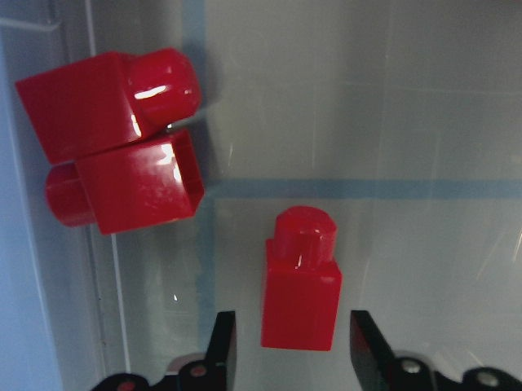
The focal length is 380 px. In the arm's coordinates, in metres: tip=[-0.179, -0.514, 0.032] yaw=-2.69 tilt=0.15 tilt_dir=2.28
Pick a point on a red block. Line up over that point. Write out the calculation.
Red block: at (300, 281)
Going straight down, the gripper lands at: (292, 332)
Gap right in the image: about 0.002 m
Gap up in the image: about 0.027 m
Image right, in the arm's axes = (cos(yaw), sin(yaw)) = (cos(-2.69), sin(-2.69)) = (-0.900, -0.436)
Image up, in the arm's axes = (-sin(yaw), cos(yaw)) = (0.436, -0.900)
Move = gap right * image right + gap up * image up = 0.002 * (-0.900, -0.436) + 0.027 * (0.436, -0.900) = (0.010, -0.025) m
Target = tip + move = (-0.179, -0.514) + (0.010, -0.025) = (-0.169, -0.539) m
Distance to move = sqrt(0.010^2 + (-0.025)^2) = 0.027 m
Lined up already (within 0.02 m)? 0.027 >= 0.02, so no
